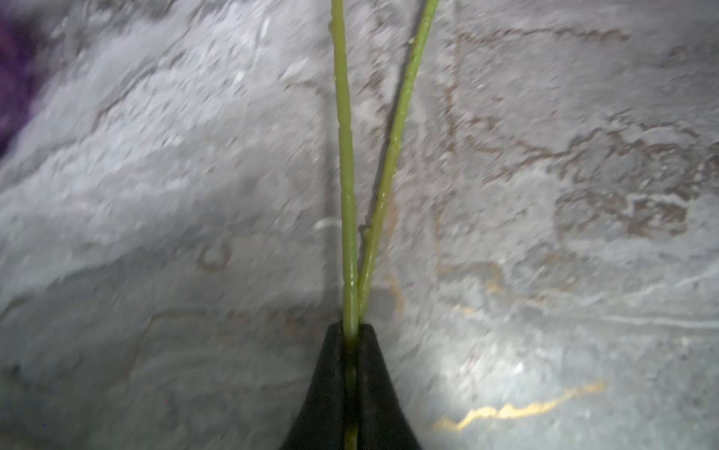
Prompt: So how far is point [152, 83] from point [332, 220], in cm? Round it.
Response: 11

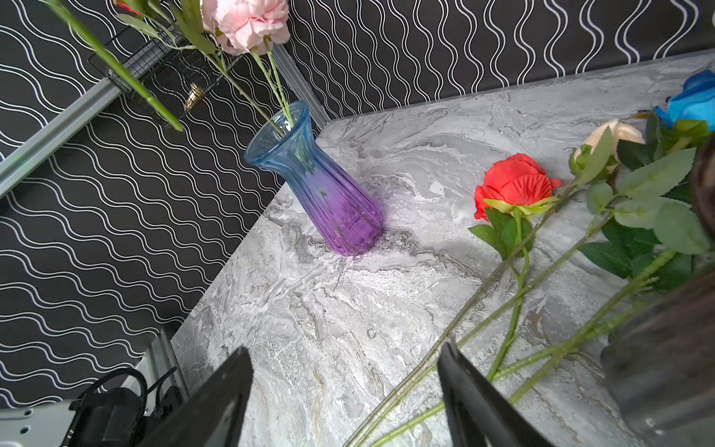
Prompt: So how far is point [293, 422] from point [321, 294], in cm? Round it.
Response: 16

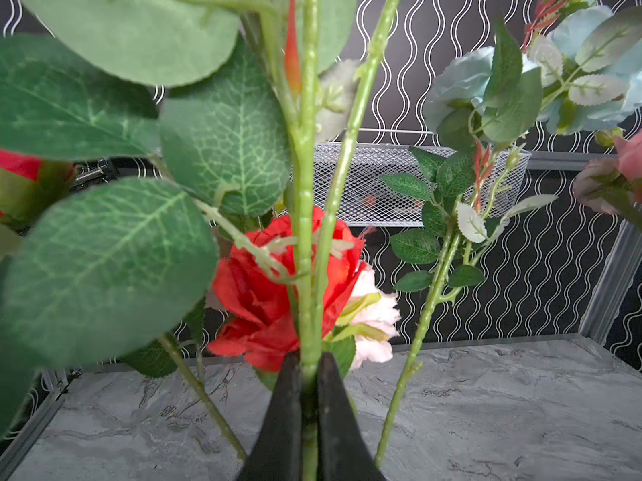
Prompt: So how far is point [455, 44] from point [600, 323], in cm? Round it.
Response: 73

